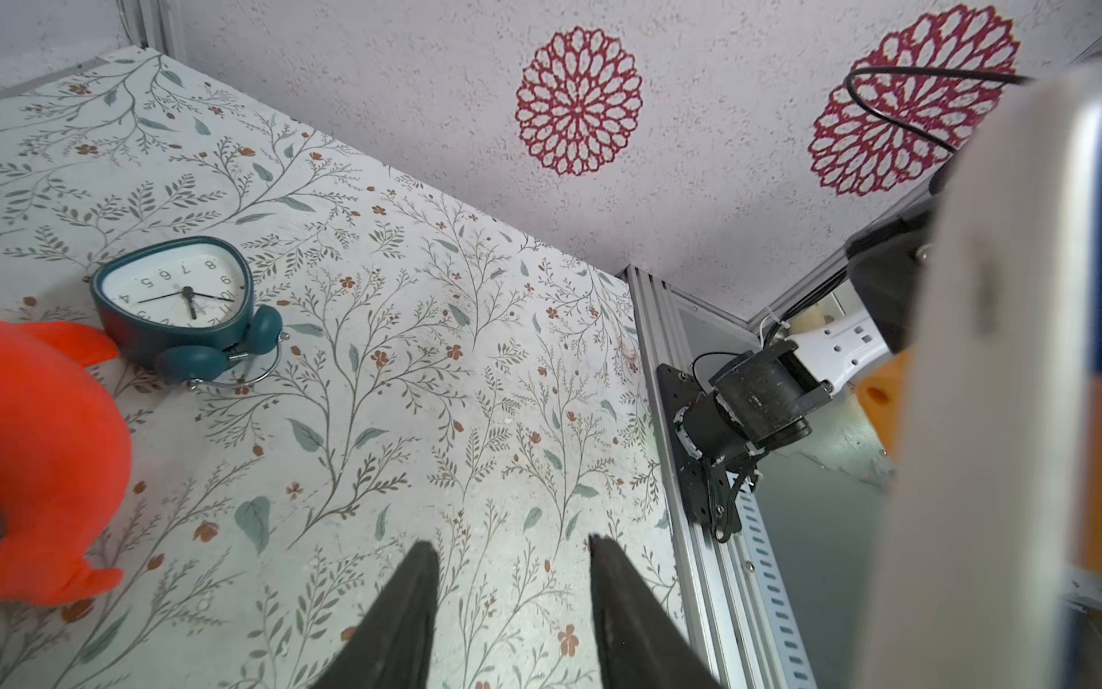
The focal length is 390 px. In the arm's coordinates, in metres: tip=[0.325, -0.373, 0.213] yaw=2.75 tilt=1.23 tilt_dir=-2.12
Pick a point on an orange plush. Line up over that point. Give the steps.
Orange plush: pixel (86, 422)
Spot straight below the gripper: (391, 649)
Offset right in the picture ≈ -0.182 m
Offset up in the picture ≈ 0.080 m
Picture right, in the arm's axes = (cos(yaw), sin(yaw)) = (cos(2.75), sin(2.75)) = (-0.924, 0.382)
Picture up, in the arm's axes = (-sin(yaw), cos(yaw)) = (-0.382, -0.924)
Move = offset right * picture right + offset up * picture up = -0.182 * (-0.924, 0.382) + 0.080 * (-0.382, -0.924) = (0.138, -0.143) m
Goal = tip + move = (0.325, -0.373) + (0.138, -0.143) = (0.463, -0.516) m
Length of the move = sqrt(0.138^2 + (-0.143)^2) = 0.199 m
Lined up to begin with (within 0.02 m)? 0.199 >= 0.02, so no
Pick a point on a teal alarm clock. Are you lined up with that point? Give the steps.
Teal alarm clock: pixel (185, 326)
Spot straight below the gripper: (391, 649)
Offset right in the picture ≈ -0.172 m
Offset up in the picture ≈ 0.149 m
Picture right, in the arm's axes = (cos(yaw), sin(yaw)) = (cos(2.75), sin(2.75)) = (-0.924, 0.382)
Picture up, in the arm's axes = (-sin(yaw), cos(yaw)) = (-0.382, -0.924)
Move = offset right * picture right + offset up * picture up = -0.172 * (-0.924, 0.382) + 0.149 * (-0.382, -0.924) = (0.102, -0.203) m
Goal = tip + move = (0.325, -0.373) + (0.102, -0.203) = (0.427, -0.576) m
Length of the move = sqrt(0.102^2 + (-0.203)^2) = 0.227 m
Lined up (within 0.02 m)? 0.227 >= 0.02, so no
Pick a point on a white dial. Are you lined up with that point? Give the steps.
White dial: pixel (181, 288)
Spot straight below the gripper: (391, 649)
Offset right in the picture ≈ -0.185 m
Offset up in the picture ≈ 0.173 m
Picture right, in the arm's axes = (cos(yaw), sin(yaw)) = (cos(2.75), sin(2.75)) = (-0.924, 0.382)
Picture up, in the arm's axes = (-sin(yaw), cos(yaw)) = (-0.382, -0.924)
Move = offset right * picture right + offset up * picture up = -0.185 * (-0.924, 0.382) + 0.173 * (-0.382, -0.924) = (0.105, -0.231) m
Goal = tip + move = (0.325, -0.373) + (0.105, -0.231) = (0.430, -0.604) m
Length of the move = sqrt(0.105^2 + (-0.231)^2) = 0.254 m
Lined up (within 0.02 m)? 0.254 >= 0.02, so no
